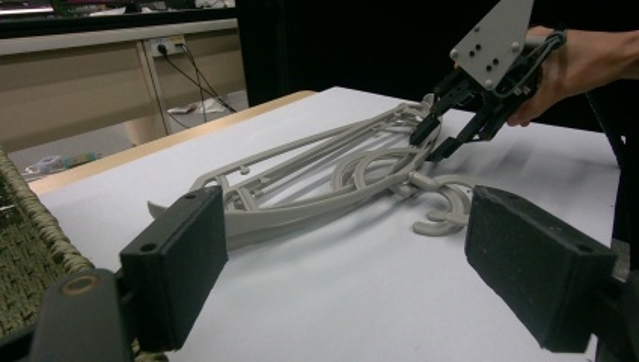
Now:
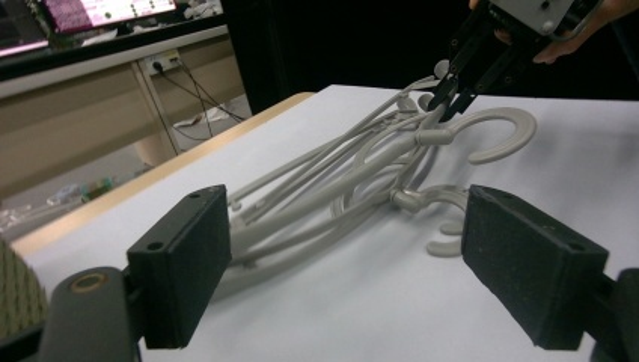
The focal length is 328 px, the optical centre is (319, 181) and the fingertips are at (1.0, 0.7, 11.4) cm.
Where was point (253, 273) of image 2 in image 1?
[253, 233]
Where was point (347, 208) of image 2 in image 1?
[344, 187]
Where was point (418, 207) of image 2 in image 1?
[410, 194]
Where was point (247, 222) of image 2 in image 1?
[252, 190]
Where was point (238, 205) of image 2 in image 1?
[246, 170]
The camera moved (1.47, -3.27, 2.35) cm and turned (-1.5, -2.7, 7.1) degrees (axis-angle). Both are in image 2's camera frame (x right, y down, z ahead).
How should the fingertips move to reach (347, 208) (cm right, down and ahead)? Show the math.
Same point in image 1: (344, 187)
Lens distortion: small
Corrected for the turn = (344, 187) rotated by (1.5, 2.7, -7.1) degrees = (360, 174)
Shift in y = 174 - 208 = -34 px
Pixels from centre = 174 - 181 = -7 px
Depth = (focal length * move down - pixels from centre * move ahead) / shift = (328 * (-3.27) - (-7) * 2.35) / (-34) = (-1072.56 - (-16.45)) / (-34) = -1056.11 / (-34) = 31.1 cm
Right of the camera = (x - centre x) * depth / focal length = (347 - 319) * 31.1 / 328 = 2.7 cm
Down from the camera = (y - centre y) * depth / focal length = (208 - 181) * 31.1 / 328 = 2.6 cm
From the fingertips = (right, down, depth) - fingertips = (2.7, 2.6, 31.1) - (1.0, 0.7, 11.4) = (1.7, 1.9, 19.7) cm
Would closing now pinch that exact spot? no
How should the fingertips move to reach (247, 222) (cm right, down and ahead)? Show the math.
Same point in image 1: (252, 190)
Lens distortion: small
Corrected for the turn = (252, 190) rotated by (1.5, 2.7, -7.1) degrees = (269, 189)
Shift in y = 189 - 222 = -33 px
Pixels from centre = 189 - 181 = 8 px
Depth = (focal length * move down - pixels from centre * move ahead) / shift = (328 * (-3.27) - 8 * 2.35) / (-33) = (-1072.56 - 18.8) / (-33) = -1091.36 / (-33) = 33.1 cm
Right of the camera = (x - centre x) * depth / focal length = (247 - 319) * 33.1 / 328 = -7.3 cm
Down from the camera = (y - centre y) * depth / focal length = (222 - 181) * 33.1 / 328 = 4.1 cm
From the fingertips = (right, down, depth) - fingertips = (-7.3, 4.1, 33.1) - (1.0, 0.7, 11.4) = (-8.3, 3.4, 21.7) cm
Would closing now pinch that exact spot? no
